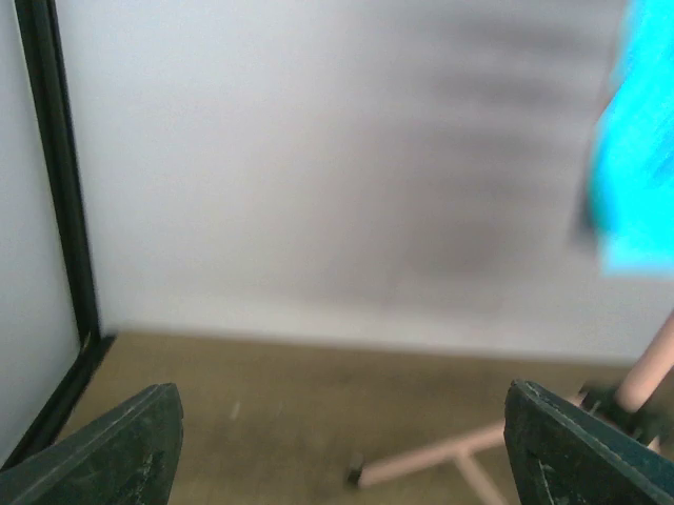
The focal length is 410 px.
Operator: Does the end effector need a leftward or rightward shift to align with the stand at column 649, row 370?
Robot: Right.
Operator: With 14 inches more along my pointing direction, would I still be short of the stand at column 649, row 370?
Robot: No.
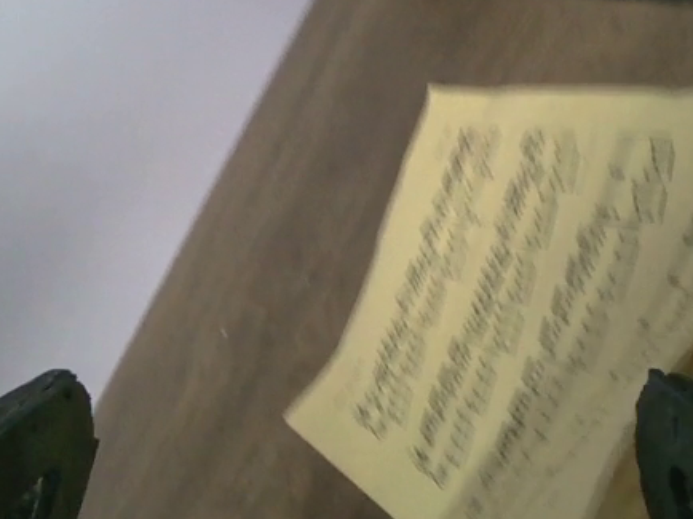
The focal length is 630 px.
Operator: Does the end effector need a leftward or rightward shift to align with the yellow page at column 561, row 227?
Robot: Right.
Operator: With 9 inches more along my pointing direction, would I still be short of the yellow page at column 561, row 227?
Robot: No.
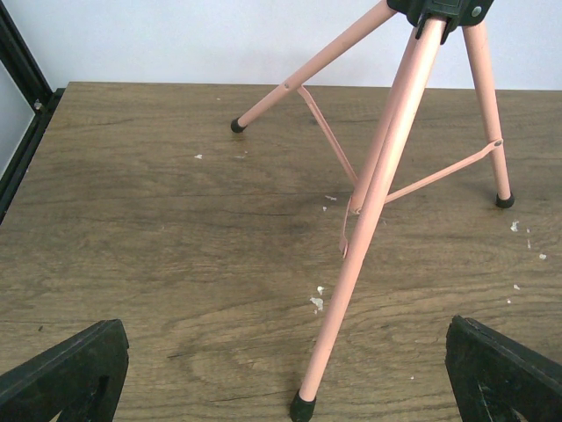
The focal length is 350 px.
Operator: Does the end effector need a leftward or rightward shift to align with the tripod feet at column 507, row 202?
Robot: Right.
Operator: With 30 inches more along my pointing direction, would I still be short of the tripod feet at column 507, row 202?
Robot: No.
